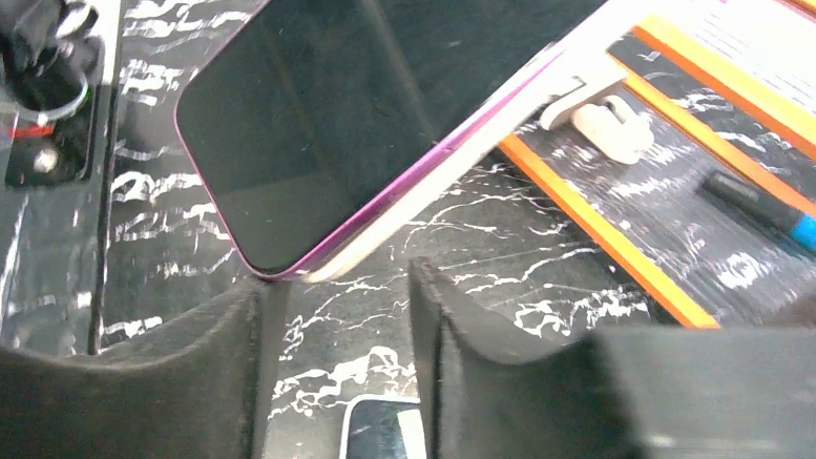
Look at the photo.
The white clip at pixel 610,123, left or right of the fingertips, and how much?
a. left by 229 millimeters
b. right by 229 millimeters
b.

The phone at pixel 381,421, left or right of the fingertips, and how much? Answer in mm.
Right by 15 millimeters.

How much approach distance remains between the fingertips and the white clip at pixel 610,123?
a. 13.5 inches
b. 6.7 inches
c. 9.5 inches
c.

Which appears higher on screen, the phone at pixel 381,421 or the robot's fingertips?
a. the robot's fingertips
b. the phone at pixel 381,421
a.

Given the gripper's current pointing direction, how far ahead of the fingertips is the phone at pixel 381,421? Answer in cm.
0.7 centimeters.

